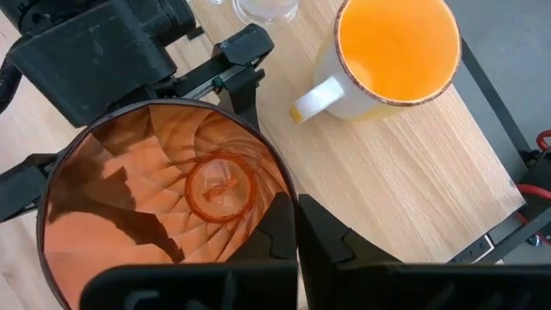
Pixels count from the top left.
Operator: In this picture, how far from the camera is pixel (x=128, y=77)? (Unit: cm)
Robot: around 11.4 cm
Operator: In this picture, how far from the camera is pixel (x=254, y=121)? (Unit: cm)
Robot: around 19.6 cm
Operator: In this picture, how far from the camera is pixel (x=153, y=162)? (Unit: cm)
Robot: around 12.8 cm
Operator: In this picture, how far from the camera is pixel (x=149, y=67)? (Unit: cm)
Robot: around 11.7 cm
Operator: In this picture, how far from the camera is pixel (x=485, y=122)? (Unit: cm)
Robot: around 144.2 cm
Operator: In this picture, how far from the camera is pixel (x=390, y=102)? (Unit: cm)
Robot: around 17.2 cm
